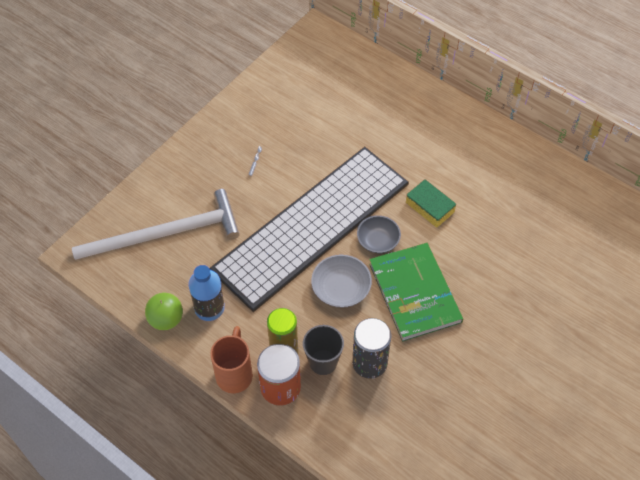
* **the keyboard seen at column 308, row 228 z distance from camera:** 1.91 meters.
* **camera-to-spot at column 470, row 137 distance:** 2.05 meters.
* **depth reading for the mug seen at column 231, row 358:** 1.77 meters.
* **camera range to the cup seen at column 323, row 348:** 1.78 meters.
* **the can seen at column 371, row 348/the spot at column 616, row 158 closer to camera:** The can seen at column 371, row 348.
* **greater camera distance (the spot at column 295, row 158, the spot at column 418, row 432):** The spot at column 295, row 158.
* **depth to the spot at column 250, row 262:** 1.87 meters.
